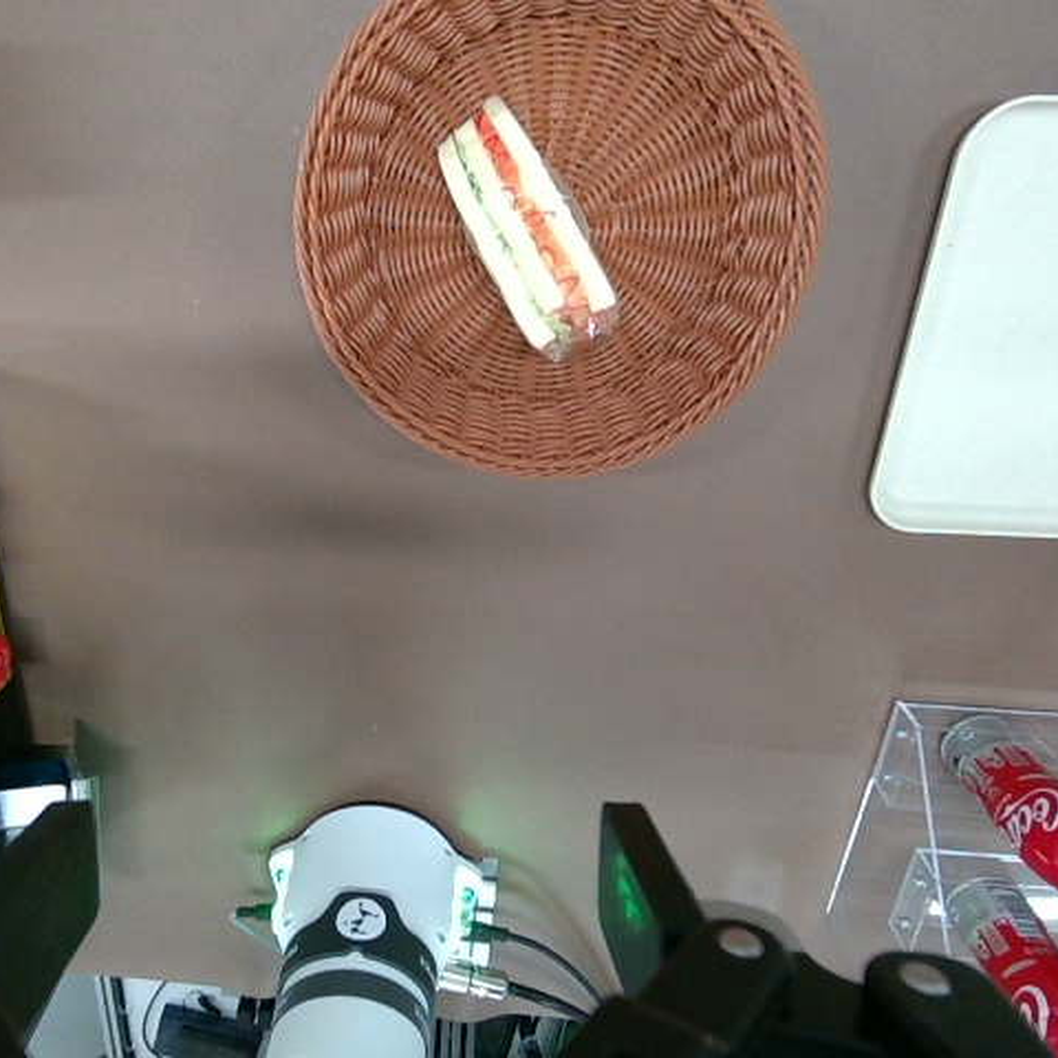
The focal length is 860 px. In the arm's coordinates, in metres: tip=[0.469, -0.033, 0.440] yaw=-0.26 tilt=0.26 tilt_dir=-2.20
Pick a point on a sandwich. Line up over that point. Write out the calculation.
Sandwich: pixel (527, 228)
Going straight down, the gripper lands at: (455, 360)
Error right in the image ≈ 0.041 m
Error up in the image ≈ 0.086 m
Image right, in the arm's axes = (cos(yaw), sin(yaw)) = (cos(-0.26), sin(-0.26)) = (0.966, -0.257)
Image up, in the arm's axes = (-sin(yaw), cos(yaw)) = (0.257, 0.966)
Move = error right * image right + error up * image up = 0.041 * (0.966, -0.257) + 0.086 * (0.257, 0.966) = (0.062, 0.073) m
Goal = tip + move = (0.469, -0.033) + (0.062, 0.073) = (0.531, 0.040) m
Length of the move = sqrt(0.062^2 + 0.073^2) = 0.096 m
Lined up before the move (within 0.02 m)? 0.096 >= 0.02, so no
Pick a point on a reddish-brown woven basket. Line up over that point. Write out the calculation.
Reddish-brown woven basket: pixel (366, 331)
Going straight down, the gripper lands at: (455, 360)
Error right in the image ≈ -0.054 m
Error up in the image ≈ 0.023 m
Image right, in the arm's axes = (cos(yaw), sin(yaw)) = (cos(-0.26), sin(-0.26)) = (0.966, -0.257)
Image up, in the arm's axes = (-sin(yaw), cos(yaw)) = (0.257, 0.966)
Move = error right * image right + error up * image up = -0.054 * (0.966, -0.257) + 0.023 * (0.257, 0.966) = (-0.046, 0.036) m
Goal = tip + move = (0.469, -0.033) + (-0.046, 0.036) = (0.423, 0.003) m
Length of the move = sqrt((-0.046)^2 + 0.036^2) = 0.058 m
Lined up before the move (within 0.02 m)? 0.058 >= 0.02, so no
